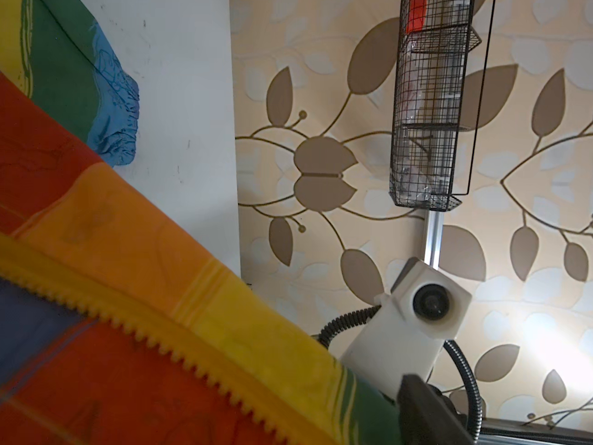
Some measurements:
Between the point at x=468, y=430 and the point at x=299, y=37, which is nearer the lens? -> the point at x=468, y=430
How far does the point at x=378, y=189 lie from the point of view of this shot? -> around 63.9 cm
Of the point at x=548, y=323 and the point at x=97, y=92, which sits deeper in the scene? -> the point at x=548, y=323
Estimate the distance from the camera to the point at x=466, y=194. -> around 59.4 cm
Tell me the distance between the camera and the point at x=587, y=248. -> around 57.9 cm
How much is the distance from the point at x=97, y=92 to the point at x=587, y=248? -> around 82.9 cm
